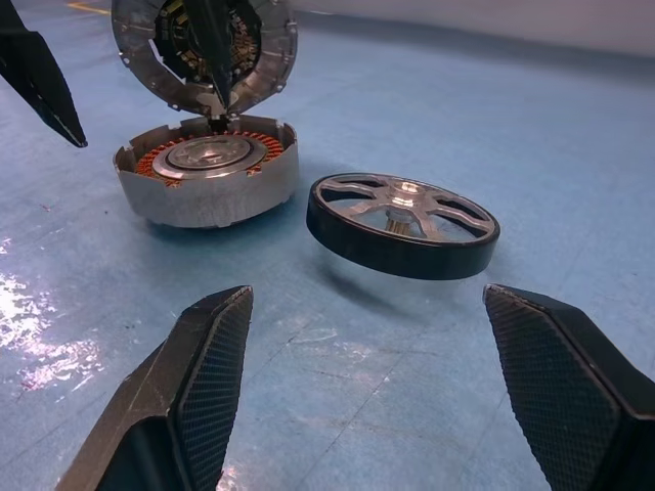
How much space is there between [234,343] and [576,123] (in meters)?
0.358

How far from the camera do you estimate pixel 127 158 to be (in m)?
0.218

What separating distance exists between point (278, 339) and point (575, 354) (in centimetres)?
11.4

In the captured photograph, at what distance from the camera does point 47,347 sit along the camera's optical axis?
0.163m

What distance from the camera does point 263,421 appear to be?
0.136 m

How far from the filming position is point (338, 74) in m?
0.441

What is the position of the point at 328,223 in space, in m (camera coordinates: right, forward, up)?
(0.001, 0.164, 0.010)

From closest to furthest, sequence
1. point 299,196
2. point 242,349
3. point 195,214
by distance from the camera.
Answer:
point 242,349 < point 195,214 < point 299,196

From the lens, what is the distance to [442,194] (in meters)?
0.206

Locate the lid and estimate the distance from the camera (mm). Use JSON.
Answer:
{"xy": [274, 59], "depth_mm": 232}

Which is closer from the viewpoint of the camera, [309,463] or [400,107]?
[309,463]

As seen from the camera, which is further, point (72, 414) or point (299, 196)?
point (299, 196)

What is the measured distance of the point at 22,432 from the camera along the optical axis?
0.444 ft

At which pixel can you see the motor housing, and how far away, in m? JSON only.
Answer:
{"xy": [209, 185], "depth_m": 0.190}

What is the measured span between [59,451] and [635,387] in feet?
0.518

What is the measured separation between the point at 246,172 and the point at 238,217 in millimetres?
23

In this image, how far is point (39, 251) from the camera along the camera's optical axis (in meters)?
0.212

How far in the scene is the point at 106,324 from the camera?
0.171 meters

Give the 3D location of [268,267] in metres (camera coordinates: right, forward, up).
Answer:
(-0.027, 0.195, -0.009)
